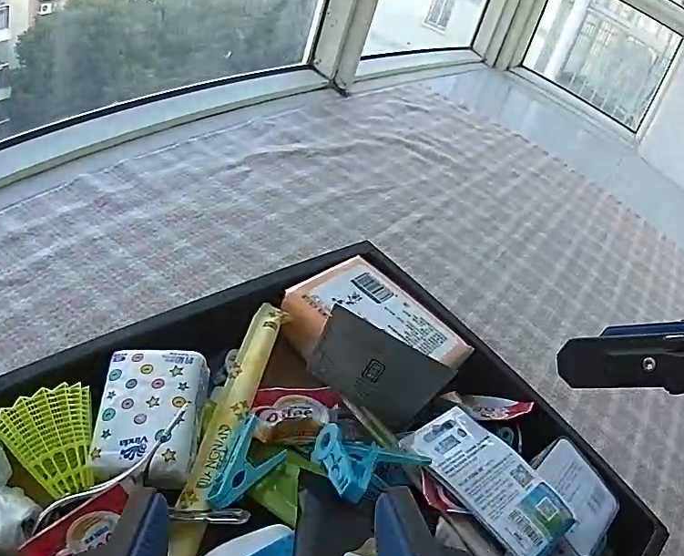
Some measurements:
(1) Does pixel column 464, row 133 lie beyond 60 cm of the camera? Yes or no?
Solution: Yes.
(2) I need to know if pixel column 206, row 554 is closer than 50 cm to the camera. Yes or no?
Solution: Yes.
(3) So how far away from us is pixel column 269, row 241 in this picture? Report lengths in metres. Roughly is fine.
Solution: 0.49 m.
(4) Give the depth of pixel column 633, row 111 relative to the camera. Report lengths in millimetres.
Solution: 1256 mm.
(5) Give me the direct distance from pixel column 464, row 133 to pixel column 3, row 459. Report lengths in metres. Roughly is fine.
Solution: 0.79 m.
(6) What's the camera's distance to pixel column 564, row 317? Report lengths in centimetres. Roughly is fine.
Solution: 54 cm.
